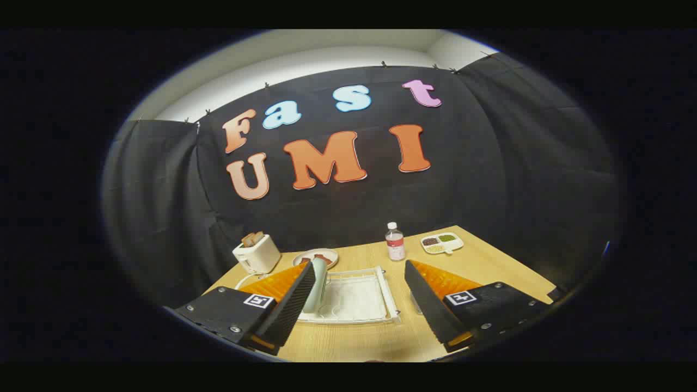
(1) Determine the distance from the white toaster seen at [256, 255] to point [340, 265]. Report lengths in inches. No need to be exact. Say it as you would aloud.
Solution: Thirteen inches
(2) Which is the far one, the white toaster seen at [256, 255] or the wooden tabletop seen at [490, 267]?
Solution: The white toaster
(3) Please estimate how far the white dish rack seen at [359, 296] lies from the white divided dish seen at [442, 243]. Report lengths in inches. No need to be exact. Say it as you would aloud.
Solution: Sixteen inches
